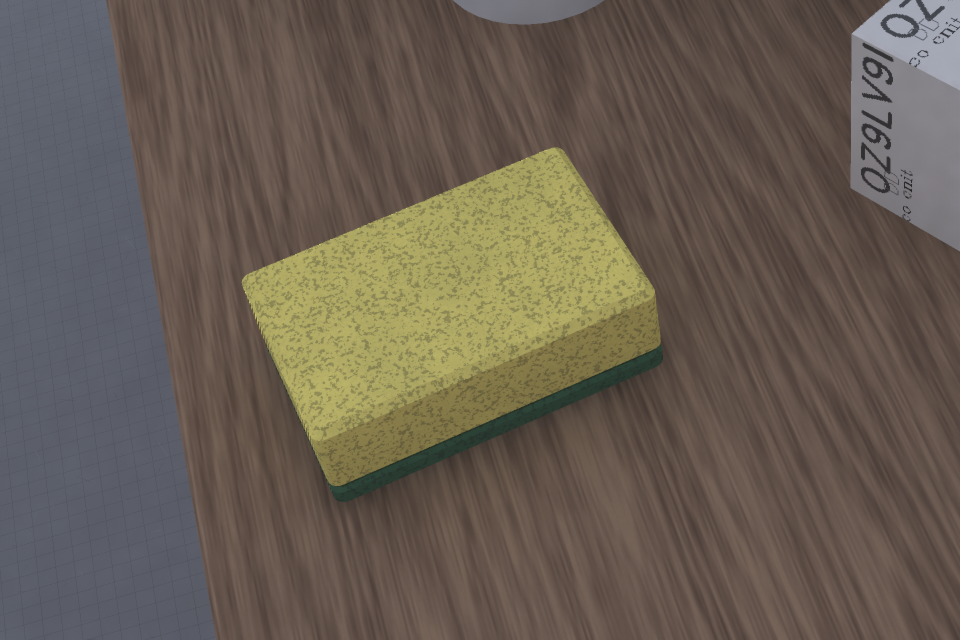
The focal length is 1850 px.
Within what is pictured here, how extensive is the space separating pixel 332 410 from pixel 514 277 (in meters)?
0.054

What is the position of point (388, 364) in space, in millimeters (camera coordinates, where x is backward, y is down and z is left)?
(-427, 10, 21)

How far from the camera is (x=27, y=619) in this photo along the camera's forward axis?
120.8 cm

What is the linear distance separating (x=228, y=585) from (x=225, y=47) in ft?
0.607

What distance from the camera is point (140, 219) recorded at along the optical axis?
4.656 ft

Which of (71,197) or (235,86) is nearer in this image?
(235,86)

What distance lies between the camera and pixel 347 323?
437mm

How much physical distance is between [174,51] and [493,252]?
155mm

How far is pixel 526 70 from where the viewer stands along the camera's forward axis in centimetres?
52.2

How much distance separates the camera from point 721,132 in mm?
496

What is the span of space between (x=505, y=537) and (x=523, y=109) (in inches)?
5.44

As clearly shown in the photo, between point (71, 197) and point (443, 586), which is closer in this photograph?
point (443, 586)

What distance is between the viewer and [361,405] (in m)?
0.421

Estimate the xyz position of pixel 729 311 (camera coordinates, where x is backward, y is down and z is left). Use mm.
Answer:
(-458, -2, -62)

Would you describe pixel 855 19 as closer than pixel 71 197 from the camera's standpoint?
Yes

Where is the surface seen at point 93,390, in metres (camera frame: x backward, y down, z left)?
(-1.320, 0.050, 0.276)

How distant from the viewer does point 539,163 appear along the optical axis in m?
0.460

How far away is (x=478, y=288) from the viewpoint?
1.435 ft

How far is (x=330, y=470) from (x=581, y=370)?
64mm

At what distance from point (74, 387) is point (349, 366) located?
3.063ft

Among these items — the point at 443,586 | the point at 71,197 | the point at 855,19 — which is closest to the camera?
the point at 443,586

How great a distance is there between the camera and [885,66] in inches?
17.04

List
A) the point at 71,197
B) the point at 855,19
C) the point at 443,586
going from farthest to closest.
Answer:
the point at 71,197, the point at 855,19, the point at 443,586
